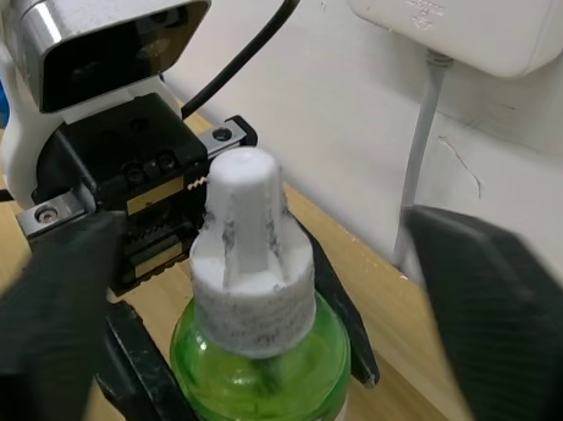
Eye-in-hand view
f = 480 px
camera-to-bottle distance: 104 mm
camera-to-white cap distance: 97 mm
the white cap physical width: 26 mm
